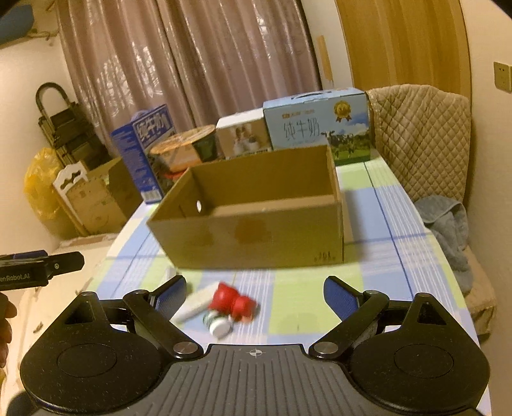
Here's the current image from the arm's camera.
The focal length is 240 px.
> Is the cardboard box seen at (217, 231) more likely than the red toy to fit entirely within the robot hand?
no
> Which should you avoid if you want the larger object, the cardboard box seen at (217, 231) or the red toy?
the red toy
